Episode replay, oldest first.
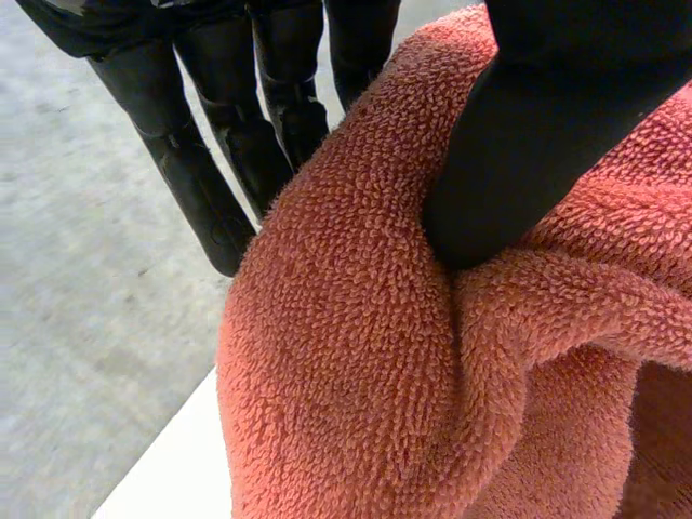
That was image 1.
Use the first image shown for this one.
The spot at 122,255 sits 57.3 cm from the camera.
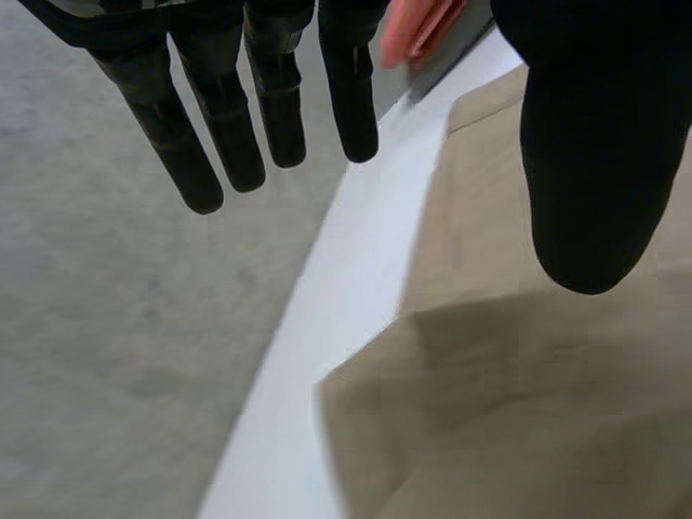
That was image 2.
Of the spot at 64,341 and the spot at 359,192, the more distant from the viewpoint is the spot at 359,192.
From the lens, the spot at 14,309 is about 42.3 cm away.
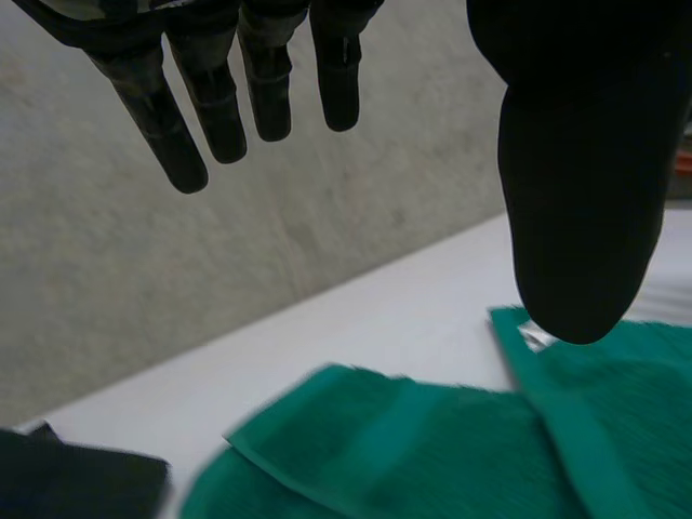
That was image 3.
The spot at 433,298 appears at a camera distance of 52.7 cm.
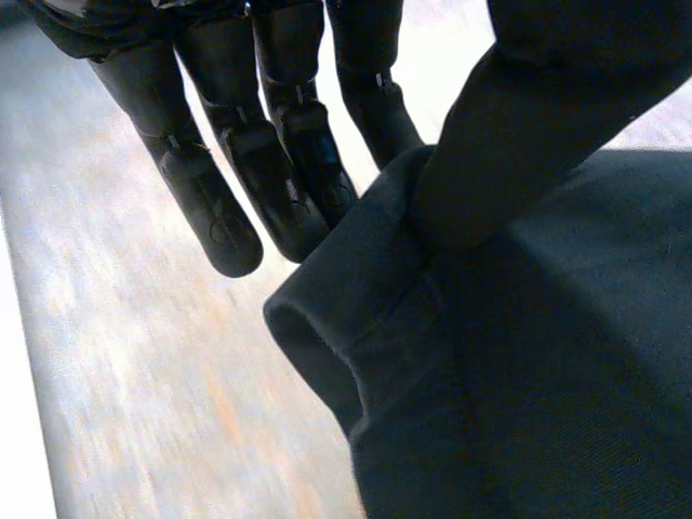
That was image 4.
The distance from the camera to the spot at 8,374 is 57.5 cm.
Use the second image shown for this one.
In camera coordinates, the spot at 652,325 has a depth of 14.9 cm.
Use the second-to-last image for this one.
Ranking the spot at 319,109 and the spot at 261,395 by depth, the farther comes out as the spot at 319,109.
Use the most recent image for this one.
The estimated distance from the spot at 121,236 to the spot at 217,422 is 39.7 cm.
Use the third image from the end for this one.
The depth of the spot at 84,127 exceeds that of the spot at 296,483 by 25.7 cm.
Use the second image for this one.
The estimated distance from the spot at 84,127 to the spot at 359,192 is 38.0 cm.
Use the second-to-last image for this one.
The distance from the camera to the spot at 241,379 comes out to 46.8 cm.
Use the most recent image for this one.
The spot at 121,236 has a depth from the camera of 75.3 cm.
